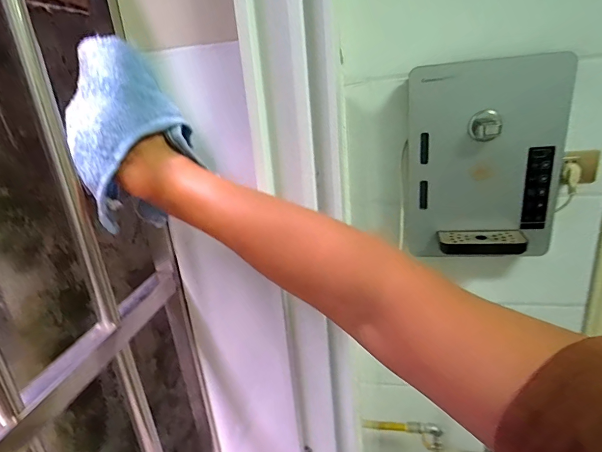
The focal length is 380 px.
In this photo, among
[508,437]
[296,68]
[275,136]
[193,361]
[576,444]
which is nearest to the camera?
[576,444]

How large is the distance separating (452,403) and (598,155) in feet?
2.697

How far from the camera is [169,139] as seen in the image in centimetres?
36.3

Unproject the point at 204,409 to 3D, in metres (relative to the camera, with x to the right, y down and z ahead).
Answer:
(-0.133, 0.252, 0.528)

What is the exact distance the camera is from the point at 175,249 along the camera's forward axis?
45.1cm

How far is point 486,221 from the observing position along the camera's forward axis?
0.879 m

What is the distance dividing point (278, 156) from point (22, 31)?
0.702ft

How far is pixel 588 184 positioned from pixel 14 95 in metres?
1.331

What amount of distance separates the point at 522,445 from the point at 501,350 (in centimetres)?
4.8

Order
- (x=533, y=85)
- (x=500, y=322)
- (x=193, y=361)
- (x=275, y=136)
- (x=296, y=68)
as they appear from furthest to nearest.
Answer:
(x=533, y=85)
(x=193, y=361)
(x=275, y=136)
(x=296, y=68)
(x=500, y=322)

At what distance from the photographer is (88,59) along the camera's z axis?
0.362 m

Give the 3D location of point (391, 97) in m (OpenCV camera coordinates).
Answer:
(0.194, -0.276, 0.828)

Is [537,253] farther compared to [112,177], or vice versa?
[537,253]

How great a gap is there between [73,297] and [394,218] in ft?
2.801

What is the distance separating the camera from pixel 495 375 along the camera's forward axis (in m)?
0.214

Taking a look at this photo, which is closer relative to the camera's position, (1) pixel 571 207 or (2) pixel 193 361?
(2) pixel 193 361

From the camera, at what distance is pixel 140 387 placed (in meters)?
0.391

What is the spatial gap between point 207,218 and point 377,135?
2.046ft

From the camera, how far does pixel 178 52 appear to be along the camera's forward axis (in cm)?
36.4

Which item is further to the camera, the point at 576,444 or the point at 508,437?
the point at 508,437

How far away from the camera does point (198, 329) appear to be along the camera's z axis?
1.590 feet

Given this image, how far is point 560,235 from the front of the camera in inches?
34.05

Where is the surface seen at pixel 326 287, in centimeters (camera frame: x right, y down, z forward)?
(1.9, 4.5, 28.3)
